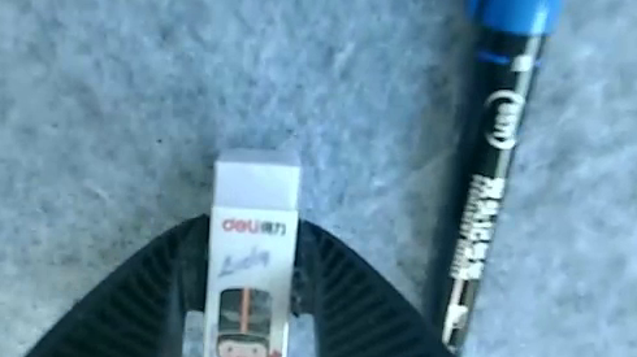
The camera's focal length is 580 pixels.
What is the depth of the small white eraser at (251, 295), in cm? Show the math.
True size ≈ 1.6 cm
Opposite edges: (205, 292), (290, 298)
Size in pixels = sqrt((290 - 205)^2 + (298 - 292)^2) = 85 px
Distance = focal length * true size / size in pixels = 580 * 1.6 / 85 = 10.9 cm
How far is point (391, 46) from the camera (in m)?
0.112
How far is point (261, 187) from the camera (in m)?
0.107
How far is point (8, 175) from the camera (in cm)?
12.5
